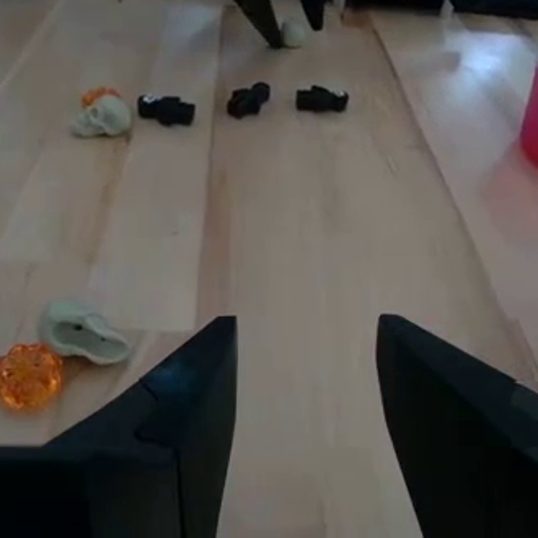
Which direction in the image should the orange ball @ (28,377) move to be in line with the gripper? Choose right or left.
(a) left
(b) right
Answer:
b
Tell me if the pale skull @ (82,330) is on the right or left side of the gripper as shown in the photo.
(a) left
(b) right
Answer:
a
